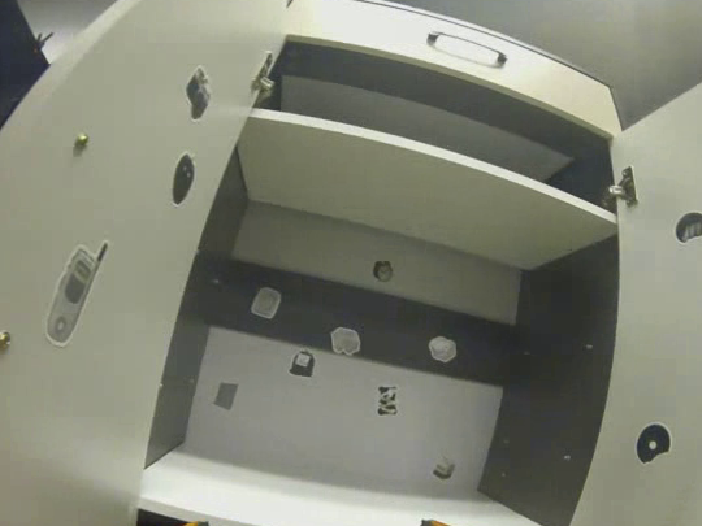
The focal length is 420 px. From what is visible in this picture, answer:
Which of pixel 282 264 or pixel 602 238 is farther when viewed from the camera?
pixel 282 264

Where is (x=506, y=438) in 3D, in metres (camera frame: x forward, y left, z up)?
(0.560, -0.249, -0.298)

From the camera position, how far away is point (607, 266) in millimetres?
468

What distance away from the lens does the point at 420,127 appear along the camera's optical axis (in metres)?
0.614

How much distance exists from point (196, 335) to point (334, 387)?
0.729 ft

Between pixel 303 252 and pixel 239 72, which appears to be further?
pixel 303 252

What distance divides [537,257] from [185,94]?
22.13 inches

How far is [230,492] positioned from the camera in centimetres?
37.0

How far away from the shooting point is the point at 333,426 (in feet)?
1.878

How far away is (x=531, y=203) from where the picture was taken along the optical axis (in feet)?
1.560

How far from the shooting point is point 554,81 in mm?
511

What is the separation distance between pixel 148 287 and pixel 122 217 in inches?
2.98

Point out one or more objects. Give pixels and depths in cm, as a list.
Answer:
- cabinet (386, 194): 54.5 cm

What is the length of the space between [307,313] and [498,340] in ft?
1.044

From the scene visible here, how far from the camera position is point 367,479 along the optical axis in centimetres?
55.6

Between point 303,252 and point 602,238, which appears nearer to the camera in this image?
point 602,238

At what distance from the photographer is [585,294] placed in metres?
0.500

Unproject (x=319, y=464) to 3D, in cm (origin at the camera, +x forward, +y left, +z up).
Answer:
(55.2, 4.4, -34.0)
